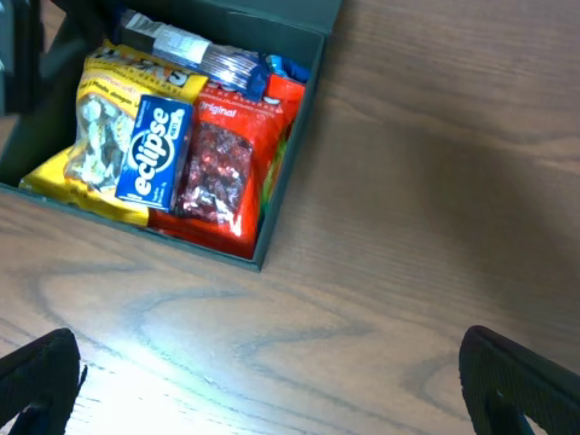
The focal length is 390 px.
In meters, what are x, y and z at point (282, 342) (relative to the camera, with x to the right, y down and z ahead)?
(-0.007, 0.103, 0.325)

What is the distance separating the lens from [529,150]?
1.219 feet

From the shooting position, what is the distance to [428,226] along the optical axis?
1.154 ft

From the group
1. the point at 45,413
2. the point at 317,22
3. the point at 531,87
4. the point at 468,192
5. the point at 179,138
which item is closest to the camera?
the point at 45,413

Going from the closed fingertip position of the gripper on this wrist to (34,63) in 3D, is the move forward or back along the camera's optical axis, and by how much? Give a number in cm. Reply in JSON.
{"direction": "forward", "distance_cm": 5.7}

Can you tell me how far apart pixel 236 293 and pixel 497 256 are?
0.745 ft

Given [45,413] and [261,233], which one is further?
[261,233]

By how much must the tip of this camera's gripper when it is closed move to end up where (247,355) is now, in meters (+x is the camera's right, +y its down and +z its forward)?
(-0.029, 0.079, 0.226)

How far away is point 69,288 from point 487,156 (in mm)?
388

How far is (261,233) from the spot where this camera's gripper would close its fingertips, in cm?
18.0

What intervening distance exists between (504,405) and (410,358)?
265 millimetres

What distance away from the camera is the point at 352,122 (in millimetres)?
367

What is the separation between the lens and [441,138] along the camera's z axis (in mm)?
369

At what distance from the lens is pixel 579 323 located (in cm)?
34.3

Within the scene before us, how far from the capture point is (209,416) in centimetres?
31.0

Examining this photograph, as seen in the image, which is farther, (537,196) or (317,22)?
(537,196)

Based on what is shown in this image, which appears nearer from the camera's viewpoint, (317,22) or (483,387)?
(483,387)

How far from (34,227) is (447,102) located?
1.292 feet

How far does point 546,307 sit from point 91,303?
15.16 inches

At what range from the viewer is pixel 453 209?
35.6 centimetres

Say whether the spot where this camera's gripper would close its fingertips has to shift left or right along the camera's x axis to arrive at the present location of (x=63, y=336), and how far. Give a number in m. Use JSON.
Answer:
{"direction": "left", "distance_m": 0.046}

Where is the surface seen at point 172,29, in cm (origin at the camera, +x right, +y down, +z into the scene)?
(-9.1, -14.5, 29.5)

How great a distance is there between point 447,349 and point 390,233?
0.346 feet

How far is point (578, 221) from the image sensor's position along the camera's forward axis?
361 mm

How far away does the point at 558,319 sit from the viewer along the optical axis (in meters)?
0.342

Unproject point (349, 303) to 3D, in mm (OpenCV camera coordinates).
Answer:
(50, 73, 334)

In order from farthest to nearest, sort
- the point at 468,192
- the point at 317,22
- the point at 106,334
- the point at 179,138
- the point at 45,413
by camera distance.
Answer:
1. the point at 468,192
2. the point at 106,334
3. the point at 317,22
4. the point at 179,138
5. the point at 45,413
